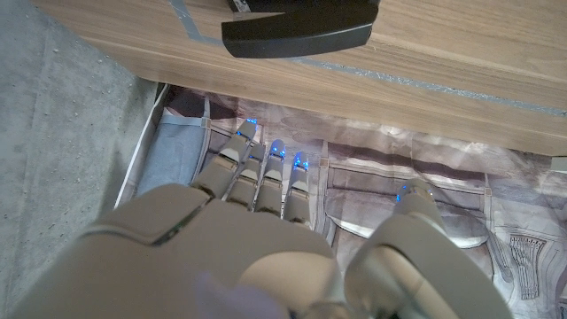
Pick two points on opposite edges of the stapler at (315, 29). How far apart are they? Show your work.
Actual size ≈ 14.1 cm
Edges: (221, 29), (371, 29)
Apparent size = 371 - 221 = 150 px
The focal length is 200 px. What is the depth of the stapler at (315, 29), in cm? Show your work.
Depth = focal length · actual size / apparent size = 200 · 14.1 / 150 = 18.8 cm
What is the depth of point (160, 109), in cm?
51.4
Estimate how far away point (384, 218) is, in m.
0.538
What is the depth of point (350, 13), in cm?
17.3
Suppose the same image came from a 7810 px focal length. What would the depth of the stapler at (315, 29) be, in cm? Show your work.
Depth = focal length · actual size / apparent size = 7810 · 14.1 / 150 = 734.1 cm
